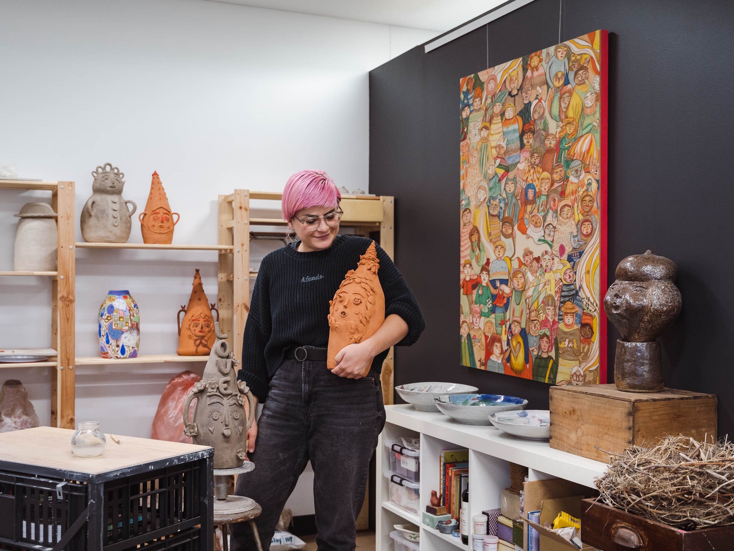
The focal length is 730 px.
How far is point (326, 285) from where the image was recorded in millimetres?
2012

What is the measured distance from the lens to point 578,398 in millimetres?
2146

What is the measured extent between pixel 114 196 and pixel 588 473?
2.36 meters

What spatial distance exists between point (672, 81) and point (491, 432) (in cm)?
129

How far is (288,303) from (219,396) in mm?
321

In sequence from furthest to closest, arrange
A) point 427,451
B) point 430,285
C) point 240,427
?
point 430,285, point 427,451, point 240,427

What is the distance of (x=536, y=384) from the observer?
274 centimetres

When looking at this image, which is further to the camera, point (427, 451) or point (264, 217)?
point (264, 217)

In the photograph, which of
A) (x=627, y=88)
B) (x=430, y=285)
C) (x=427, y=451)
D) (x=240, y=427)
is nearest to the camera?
(x=240, y=427)

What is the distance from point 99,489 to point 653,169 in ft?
5.85

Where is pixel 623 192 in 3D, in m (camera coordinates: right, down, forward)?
(0.82, -0.26, 2.34)

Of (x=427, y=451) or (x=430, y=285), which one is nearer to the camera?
(x=427, y=451)

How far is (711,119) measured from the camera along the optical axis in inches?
80.3

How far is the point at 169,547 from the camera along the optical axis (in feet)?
4.87

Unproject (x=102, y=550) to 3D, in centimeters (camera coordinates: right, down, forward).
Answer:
(-48, 50, 132)

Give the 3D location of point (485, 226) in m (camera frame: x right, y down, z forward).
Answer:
(0.48, -0.20, 2.98)

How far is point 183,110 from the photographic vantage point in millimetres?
3702

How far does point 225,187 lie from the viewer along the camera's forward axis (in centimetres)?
378

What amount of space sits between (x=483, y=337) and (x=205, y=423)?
146 cm

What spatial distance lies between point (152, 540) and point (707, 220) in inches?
64.9

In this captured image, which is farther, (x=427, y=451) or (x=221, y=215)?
(x=221, y=215)

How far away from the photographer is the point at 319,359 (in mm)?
1965

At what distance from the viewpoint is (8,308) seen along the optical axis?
131 inches
